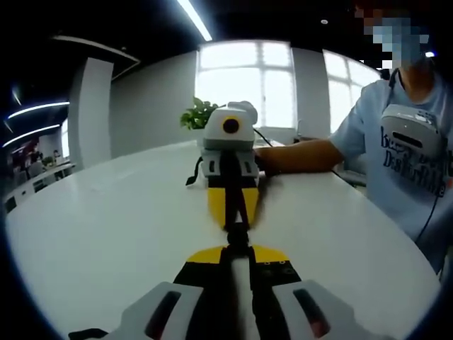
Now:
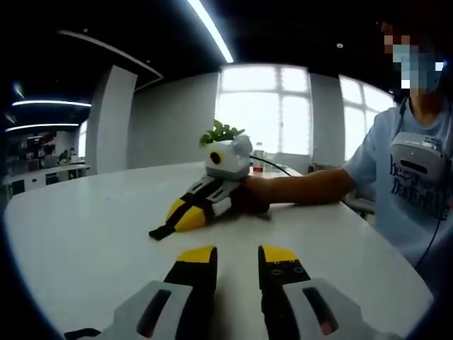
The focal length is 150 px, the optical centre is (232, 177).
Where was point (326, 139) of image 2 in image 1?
[311, 111]
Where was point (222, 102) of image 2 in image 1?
[202, 80]
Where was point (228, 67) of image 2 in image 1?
[207, 45]
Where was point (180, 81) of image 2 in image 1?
[158, 63]
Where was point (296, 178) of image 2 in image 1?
[284, 149]
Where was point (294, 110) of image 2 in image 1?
[276, 84]
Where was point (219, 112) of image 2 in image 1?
[199, 89]
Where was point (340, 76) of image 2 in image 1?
[324, 51]
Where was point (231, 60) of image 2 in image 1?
[210, 38]
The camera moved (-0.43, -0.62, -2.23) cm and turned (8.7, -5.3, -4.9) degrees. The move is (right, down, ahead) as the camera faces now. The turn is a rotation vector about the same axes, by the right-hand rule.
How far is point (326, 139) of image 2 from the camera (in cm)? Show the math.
Same point in image 1: (311, 111)
Lens distortion: too large to triangulate
Depth ≈ 181.9 cm
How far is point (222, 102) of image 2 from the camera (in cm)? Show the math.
Same point in image 1: (202, 80)
Lens distortion: too large to triangulate
Depth ≈ 223.3 cm
